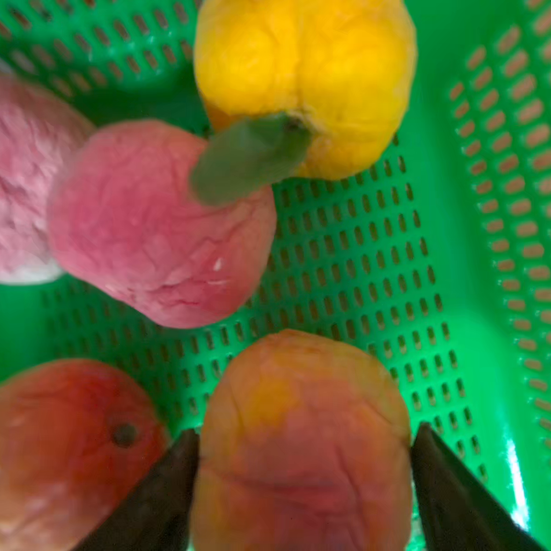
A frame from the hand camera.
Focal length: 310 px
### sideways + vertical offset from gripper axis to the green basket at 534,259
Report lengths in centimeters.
8.2 cm to the right and 4.0 cm up

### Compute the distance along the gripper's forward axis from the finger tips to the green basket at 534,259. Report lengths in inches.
1.6 in

